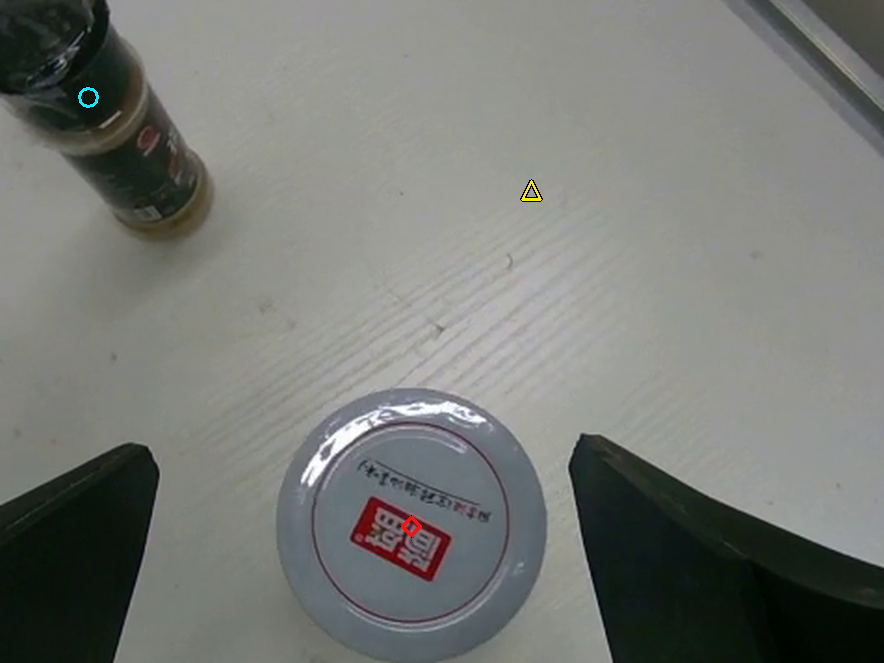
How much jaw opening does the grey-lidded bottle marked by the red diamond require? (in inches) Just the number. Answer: 2.5
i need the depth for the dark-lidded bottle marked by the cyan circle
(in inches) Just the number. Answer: 7.9
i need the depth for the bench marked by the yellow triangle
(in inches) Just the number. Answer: 11.2
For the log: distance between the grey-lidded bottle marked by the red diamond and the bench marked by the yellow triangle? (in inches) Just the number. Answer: 6.5
